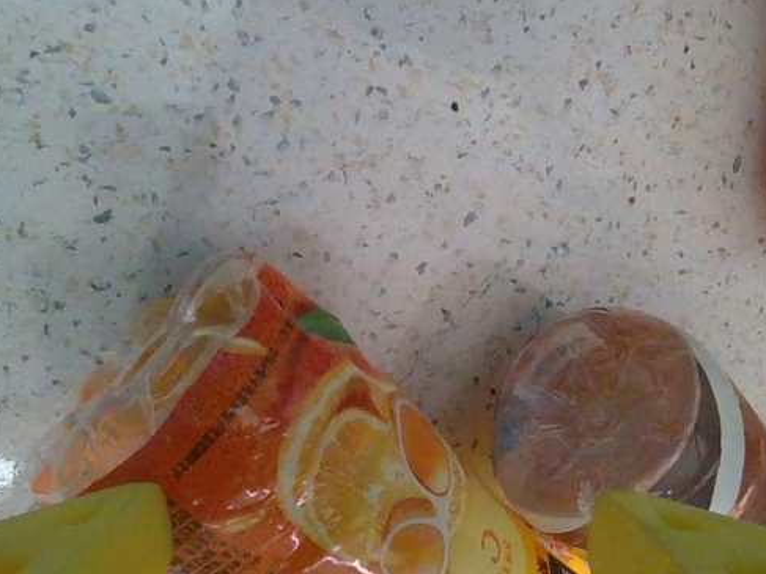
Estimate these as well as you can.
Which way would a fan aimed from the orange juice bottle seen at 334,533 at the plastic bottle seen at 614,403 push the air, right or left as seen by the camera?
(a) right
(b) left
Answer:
a
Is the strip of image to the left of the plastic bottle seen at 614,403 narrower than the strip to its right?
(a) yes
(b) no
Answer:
b
